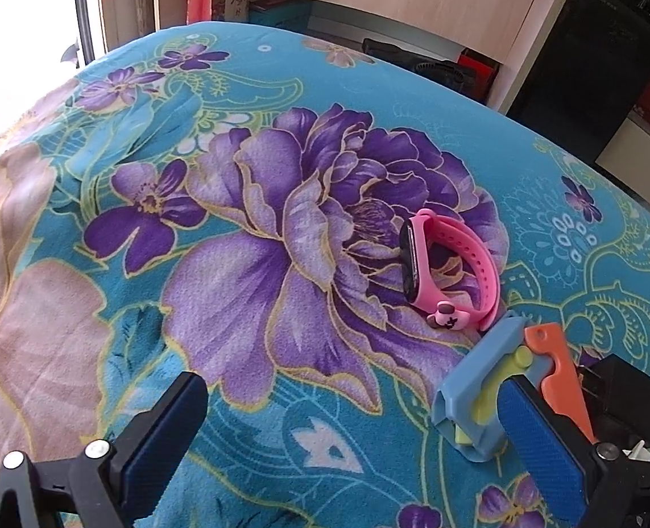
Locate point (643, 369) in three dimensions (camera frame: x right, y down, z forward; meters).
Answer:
(0.215, 0.071, 0.155)

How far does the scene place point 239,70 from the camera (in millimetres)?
259

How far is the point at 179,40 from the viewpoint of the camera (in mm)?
290

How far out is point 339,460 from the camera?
11.7 centimetres

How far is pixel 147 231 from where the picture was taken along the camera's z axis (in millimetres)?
159

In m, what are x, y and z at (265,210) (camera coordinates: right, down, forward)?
(-0.031, -0.028, 0.177)

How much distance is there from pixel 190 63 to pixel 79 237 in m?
0.200

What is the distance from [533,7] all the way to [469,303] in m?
1.136

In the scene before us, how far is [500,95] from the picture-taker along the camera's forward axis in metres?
0.825

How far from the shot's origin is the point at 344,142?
21.8cm

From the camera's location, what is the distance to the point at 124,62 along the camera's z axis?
25.6 cm

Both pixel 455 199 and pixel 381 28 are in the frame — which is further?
pixel 381 28

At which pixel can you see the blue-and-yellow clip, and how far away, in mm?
(480, 399), 120 mm

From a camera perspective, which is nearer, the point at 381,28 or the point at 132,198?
the point at 132,198

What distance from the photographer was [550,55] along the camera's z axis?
0.765m

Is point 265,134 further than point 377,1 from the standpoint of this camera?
No

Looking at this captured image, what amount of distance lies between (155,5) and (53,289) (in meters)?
1.296

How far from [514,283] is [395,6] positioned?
1288 millimetres
